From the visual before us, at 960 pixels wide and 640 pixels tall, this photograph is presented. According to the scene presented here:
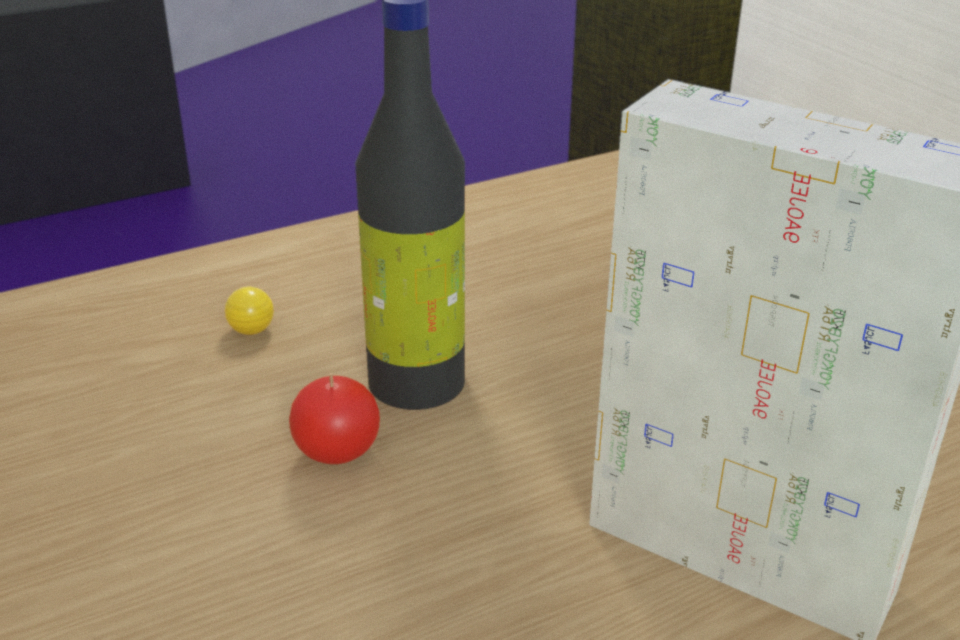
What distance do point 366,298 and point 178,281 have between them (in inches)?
10.46

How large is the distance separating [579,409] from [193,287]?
1.227 ft

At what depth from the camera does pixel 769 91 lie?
1.241m

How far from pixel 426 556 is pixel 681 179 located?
11.61 inches

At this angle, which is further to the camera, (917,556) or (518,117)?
(518,117)

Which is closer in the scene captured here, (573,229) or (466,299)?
(466,299)

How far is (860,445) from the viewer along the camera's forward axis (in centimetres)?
58.9

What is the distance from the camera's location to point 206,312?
37.48 inches

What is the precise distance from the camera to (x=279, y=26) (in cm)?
362.6

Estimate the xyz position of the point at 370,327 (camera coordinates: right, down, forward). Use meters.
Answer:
(-0.081, 0.006, 0.818)

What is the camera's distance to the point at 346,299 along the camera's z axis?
3.187 ft

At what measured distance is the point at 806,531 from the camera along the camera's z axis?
63.5 centimetres

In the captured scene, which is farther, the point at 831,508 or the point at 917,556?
the point at 917,556

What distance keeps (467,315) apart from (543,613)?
338 millimetres

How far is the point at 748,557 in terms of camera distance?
0.669 m

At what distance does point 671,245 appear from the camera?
23.53 inches

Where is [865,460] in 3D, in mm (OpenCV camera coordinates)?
(206, 75, 592)
